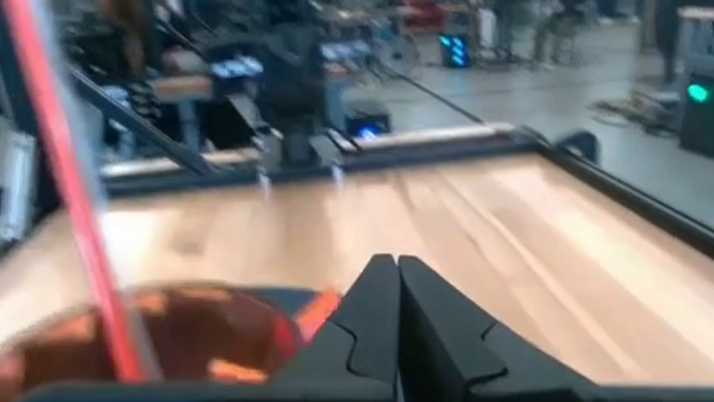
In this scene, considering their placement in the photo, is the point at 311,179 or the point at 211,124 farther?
the point at 211,124

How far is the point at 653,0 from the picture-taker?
10.437ft

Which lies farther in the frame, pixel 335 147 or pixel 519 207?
pixel 335 147

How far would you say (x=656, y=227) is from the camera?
1.546ft

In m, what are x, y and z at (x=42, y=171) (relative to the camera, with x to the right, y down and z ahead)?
(-0.399, -0.038, 0.630)

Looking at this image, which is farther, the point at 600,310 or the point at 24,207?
the point at 24,207

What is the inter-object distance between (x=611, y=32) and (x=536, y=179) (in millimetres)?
4206

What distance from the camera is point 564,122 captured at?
9.760ft

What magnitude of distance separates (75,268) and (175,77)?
50.97 inches

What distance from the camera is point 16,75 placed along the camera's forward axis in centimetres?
60.3

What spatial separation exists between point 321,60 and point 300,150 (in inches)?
6.12

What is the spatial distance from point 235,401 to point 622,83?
425.7 centimetres

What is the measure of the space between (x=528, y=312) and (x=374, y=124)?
74.02 inches

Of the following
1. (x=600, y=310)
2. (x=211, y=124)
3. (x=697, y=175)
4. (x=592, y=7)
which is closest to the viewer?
(x=600, y=310)

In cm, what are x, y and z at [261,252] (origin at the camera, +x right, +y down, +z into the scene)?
(-9.3, 5.0, 49.3)

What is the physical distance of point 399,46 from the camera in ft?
13.87

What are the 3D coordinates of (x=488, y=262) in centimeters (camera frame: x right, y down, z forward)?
(11.3, 5.3, 44.0)

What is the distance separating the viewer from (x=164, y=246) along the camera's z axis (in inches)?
20.70

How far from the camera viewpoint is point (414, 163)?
71.2 centimetres

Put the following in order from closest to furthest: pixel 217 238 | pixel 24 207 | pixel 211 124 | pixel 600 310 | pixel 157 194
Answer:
pixel 600 310 → pixel 217 238 → pixel 24 207 → pixel 157 194 → pixel 211 124

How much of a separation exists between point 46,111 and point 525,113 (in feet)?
10.88

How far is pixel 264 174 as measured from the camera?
2.198ft

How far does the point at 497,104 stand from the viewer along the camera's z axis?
11.288 ft
